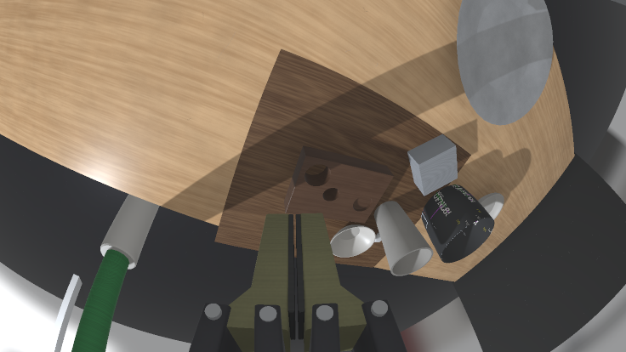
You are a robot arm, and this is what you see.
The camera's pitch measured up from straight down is 37°.
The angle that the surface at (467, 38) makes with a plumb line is 69°.
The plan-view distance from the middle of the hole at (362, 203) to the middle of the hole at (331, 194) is 5.6 centimeters.
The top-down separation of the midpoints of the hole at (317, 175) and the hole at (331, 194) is 4.0 centimeters.
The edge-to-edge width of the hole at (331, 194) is 2.4 centimeters.
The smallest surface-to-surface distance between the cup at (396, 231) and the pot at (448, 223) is 4.3 centimeters.
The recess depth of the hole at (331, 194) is 2.3 centimeters.
